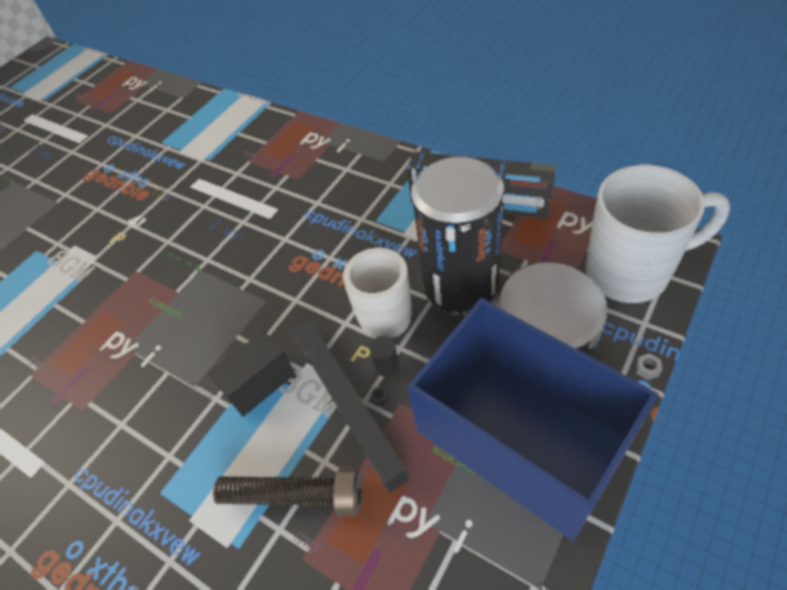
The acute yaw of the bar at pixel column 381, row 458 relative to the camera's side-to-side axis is 59 degrees.
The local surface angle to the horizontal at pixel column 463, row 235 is 90 degrees.
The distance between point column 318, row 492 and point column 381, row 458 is 0.05 m.
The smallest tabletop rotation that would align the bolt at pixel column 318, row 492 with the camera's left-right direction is 3 degrees.
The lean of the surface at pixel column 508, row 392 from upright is 90 degrees.
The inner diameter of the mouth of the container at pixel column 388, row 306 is 0.04 m.
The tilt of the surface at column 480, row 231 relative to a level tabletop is 90 degrees.
